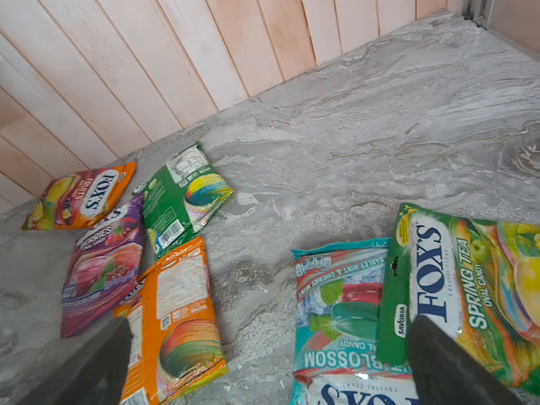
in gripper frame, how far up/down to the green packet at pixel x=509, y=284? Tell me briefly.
It's 0.085 metres down.
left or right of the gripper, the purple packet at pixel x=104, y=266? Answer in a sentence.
The purple packet at pixel x=104, y=266 lies to the gripper's left.
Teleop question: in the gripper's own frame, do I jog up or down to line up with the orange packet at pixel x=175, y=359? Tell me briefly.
Shift down.
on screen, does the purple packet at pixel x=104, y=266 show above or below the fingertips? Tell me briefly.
The purple packet at pixel x=104, y=266 appears above the fingertips in the frame.
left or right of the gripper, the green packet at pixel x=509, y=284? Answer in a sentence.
The green packet at pixel x=509, y=284 lies to the gripper's right.
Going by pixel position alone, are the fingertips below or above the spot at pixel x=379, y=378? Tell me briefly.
In the image, the fingertips are above the spot at pixel x=379, y=378.
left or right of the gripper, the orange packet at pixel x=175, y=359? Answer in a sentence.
The orange packet at pixel x=175, y=359 lies to the gripper's left.
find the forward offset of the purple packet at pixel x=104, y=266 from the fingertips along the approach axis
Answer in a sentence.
The fingertips would draw level with the purple packet at pixel x=104, y=266 after a forward move of 0.223 metres.
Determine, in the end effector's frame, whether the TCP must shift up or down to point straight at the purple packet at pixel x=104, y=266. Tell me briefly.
The gripper should go down.
